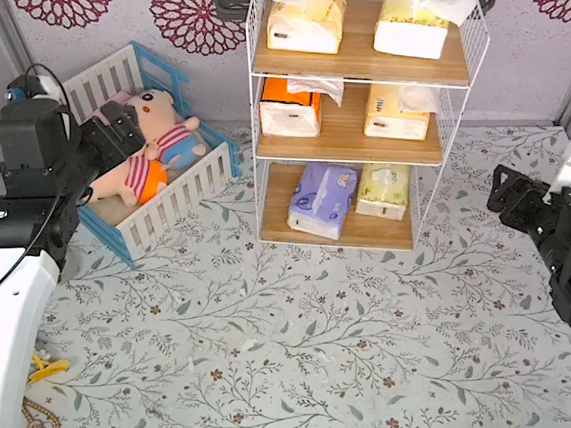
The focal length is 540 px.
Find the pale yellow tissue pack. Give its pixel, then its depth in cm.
(403, 111), 83.7 cm
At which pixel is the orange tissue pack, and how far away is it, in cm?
(290, 106), 83.1 cm
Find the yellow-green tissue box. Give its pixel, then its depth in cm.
(417, 14), 71.7 cm
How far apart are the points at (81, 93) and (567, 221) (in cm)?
86.8
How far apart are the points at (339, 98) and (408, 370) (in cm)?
45.8
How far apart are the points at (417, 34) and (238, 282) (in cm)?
54.2
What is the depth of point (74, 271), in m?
0.988
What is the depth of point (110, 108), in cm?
65.8
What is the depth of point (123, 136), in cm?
66.7
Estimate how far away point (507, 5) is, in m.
1.069
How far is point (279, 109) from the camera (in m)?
0.832
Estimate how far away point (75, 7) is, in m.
1.056
